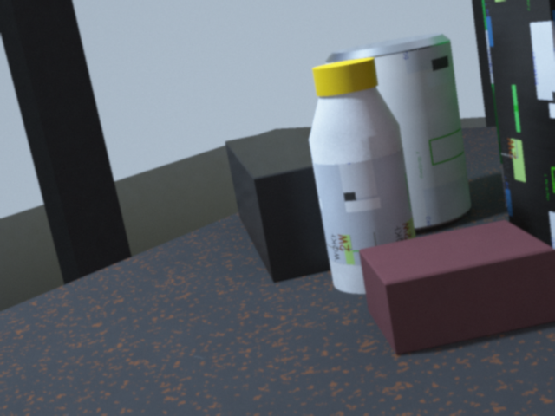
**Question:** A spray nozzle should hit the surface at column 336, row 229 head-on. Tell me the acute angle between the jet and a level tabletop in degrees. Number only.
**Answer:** 0

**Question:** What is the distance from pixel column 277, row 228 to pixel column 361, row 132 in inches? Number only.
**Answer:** 3

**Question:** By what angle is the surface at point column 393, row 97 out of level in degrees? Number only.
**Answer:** 90

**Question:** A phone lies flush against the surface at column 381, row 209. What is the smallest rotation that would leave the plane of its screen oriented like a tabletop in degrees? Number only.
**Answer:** 90

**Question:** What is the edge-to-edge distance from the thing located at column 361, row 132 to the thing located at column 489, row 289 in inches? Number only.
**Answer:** 1

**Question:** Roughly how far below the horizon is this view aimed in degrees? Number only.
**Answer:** 13

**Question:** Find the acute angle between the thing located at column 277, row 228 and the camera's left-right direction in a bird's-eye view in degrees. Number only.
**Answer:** 81

